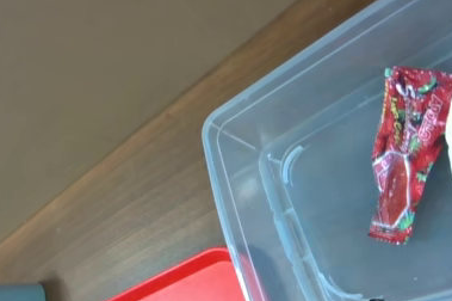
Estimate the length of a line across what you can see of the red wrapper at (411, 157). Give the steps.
True span ≈ 13.4 cm
Opposite edges: (397, 243), (427, 70)
Span in pixels = √((427 - 397)² + (243 - 70)²) = 176 px
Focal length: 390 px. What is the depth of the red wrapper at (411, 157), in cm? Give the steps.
Distance from the camera = focal length · true span / span in pixels = 390 · 13.4 / 176 = 29.7 cm
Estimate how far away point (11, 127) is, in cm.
48.2
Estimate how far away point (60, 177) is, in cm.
60.4
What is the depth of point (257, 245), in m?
0.30
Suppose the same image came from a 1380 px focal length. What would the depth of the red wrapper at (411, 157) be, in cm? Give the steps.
Distance from the camera = focal length · true span / span in pixels = 1380 · 13.4 / 176 = 105.1 cm
